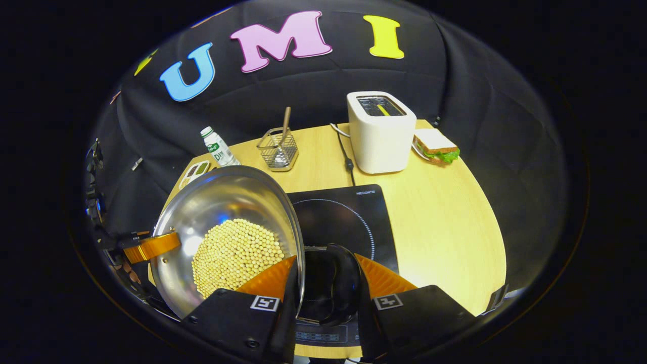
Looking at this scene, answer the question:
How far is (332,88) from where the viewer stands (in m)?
0.57

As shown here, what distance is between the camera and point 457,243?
228mm

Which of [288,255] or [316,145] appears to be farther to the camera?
[316,145]

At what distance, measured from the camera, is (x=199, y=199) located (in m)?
0.20

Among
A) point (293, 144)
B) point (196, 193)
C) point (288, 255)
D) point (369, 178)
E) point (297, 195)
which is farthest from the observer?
point (293, 144)

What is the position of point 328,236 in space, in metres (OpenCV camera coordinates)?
(0.007, 0.093, 0.258)

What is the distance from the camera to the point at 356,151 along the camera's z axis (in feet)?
1.35

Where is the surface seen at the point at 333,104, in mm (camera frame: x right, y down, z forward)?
(41, -406, 639)

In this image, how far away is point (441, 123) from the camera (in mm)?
692

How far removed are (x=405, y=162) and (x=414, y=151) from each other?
105 millimetres

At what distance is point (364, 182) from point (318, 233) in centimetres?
18.8

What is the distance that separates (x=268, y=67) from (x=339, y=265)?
0.74 metres

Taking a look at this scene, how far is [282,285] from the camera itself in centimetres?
8.1

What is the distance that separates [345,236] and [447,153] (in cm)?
35.9

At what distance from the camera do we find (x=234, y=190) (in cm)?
20.0

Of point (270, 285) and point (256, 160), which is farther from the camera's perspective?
point (256, 160)

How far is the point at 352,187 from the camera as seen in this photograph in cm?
31.8
